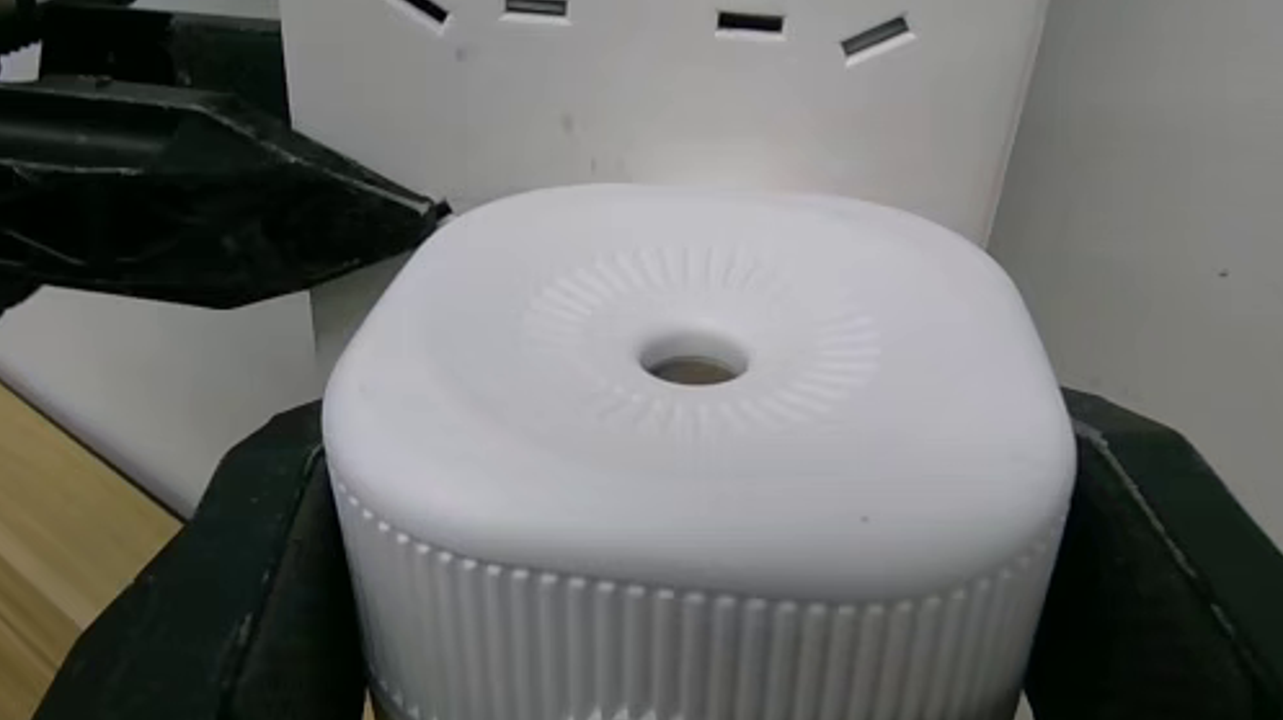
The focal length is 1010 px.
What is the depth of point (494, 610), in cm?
6.6
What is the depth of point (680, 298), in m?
0.089
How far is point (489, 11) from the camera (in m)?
0.114
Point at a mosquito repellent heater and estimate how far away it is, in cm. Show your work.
Pixel: (703, 465)
Edge pixels: (349, 557), (1051, 557)
Size in the image = 1051 - 349 = 702 px
True size ≈ 4.9 cm
Distance from the camera = focal length × true size / size in the image = 1010 × 4.9 / 702 = 7.0 cm
